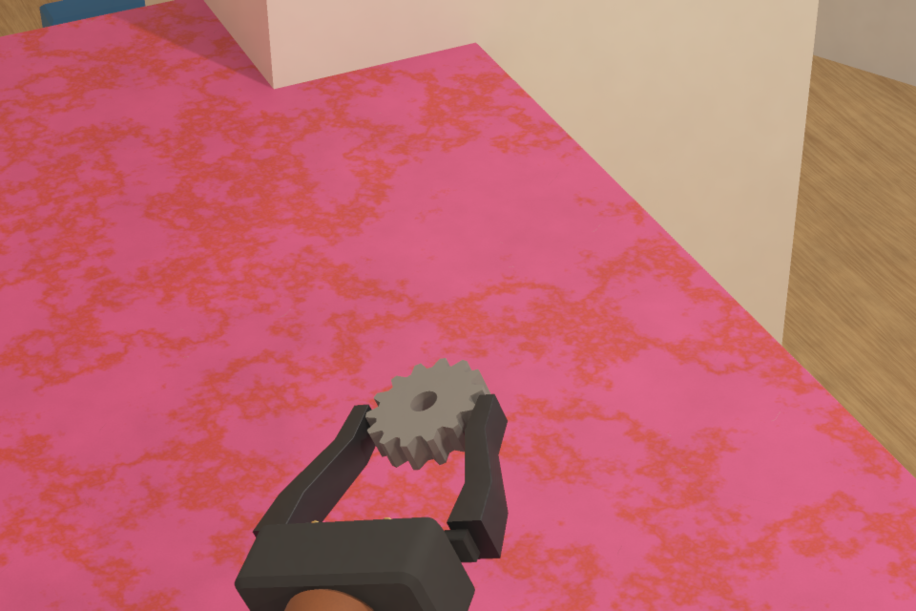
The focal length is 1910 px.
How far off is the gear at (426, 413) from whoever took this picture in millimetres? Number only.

827

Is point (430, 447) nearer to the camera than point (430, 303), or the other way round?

point (430, 447)

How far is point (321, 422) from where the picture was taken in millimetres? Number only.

1061

